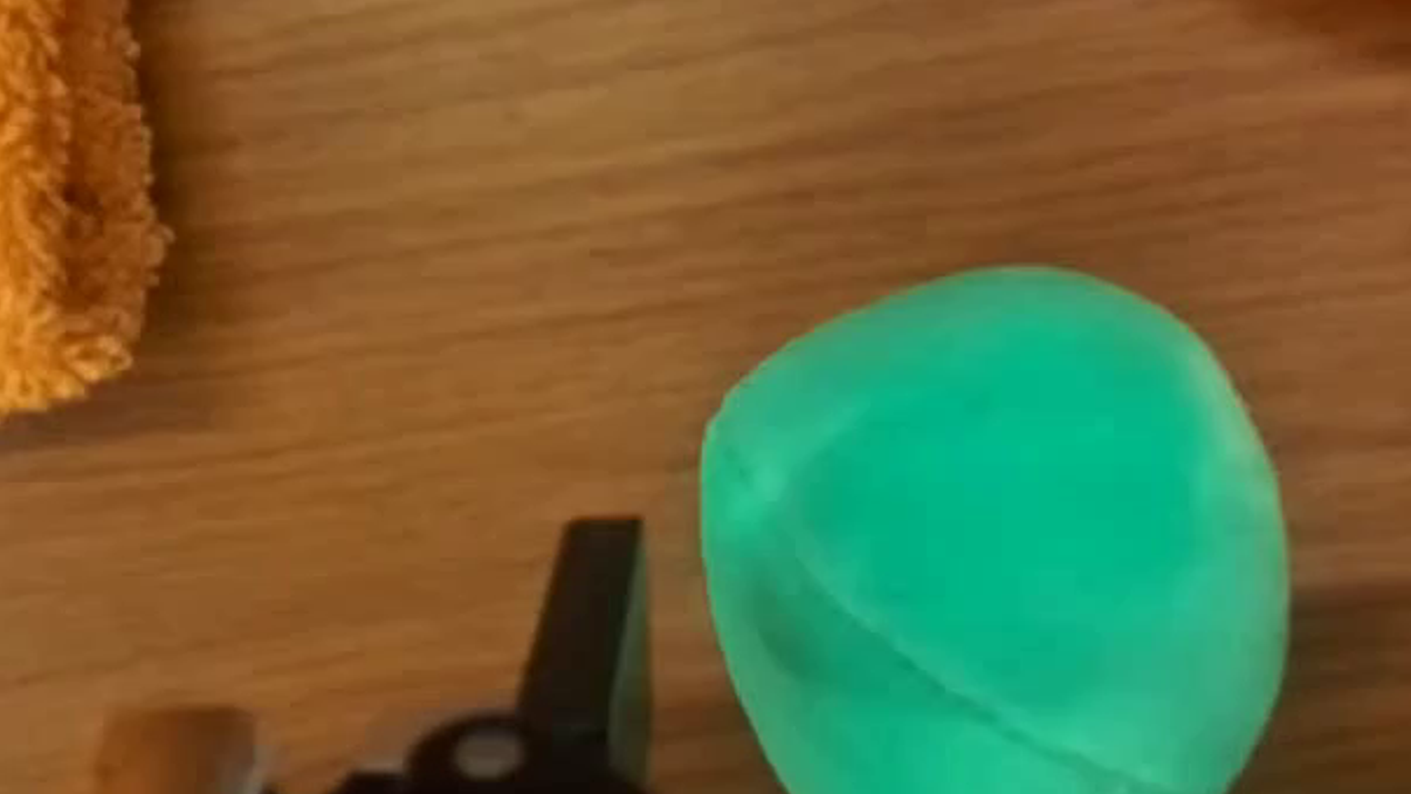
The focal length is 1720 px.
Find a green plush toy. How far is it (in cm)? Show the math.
Position in the image: (986, 467)
Edge pixels: (741, 697), (1277, 486)
Apparent size = √((1277 − 741)² + (697 − 486)²) = 576 px
True size ≈ 6.0 cm
Distance = focal length × true size / apparent size = 1720 × 6.0 / 576 = 17.9 cm
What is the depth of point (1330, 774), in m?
0.227
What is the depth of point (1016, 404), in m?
0.170
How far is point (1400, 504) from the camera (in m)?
0.220
